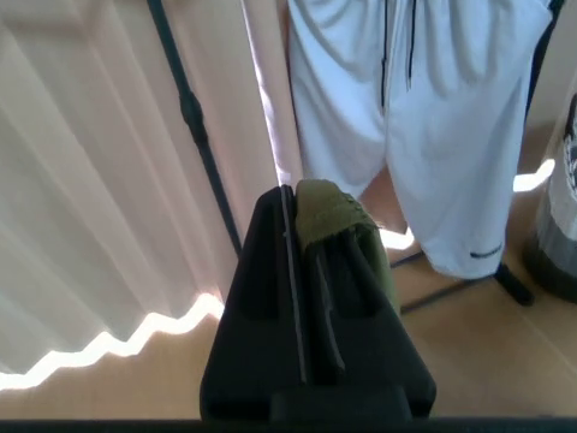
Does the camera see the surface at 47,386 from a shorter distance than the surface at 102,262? Nope
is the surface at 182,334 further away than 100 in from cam Nope
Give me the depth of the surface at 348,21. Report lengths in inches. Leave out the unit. 28.6
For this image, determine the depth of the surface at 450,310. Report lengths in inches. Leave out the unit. 47.1
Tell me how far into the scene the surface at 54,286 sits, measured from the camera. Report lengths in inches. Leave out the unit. 39.5
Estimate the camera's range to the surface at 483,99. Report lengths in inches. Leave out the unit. 23.3
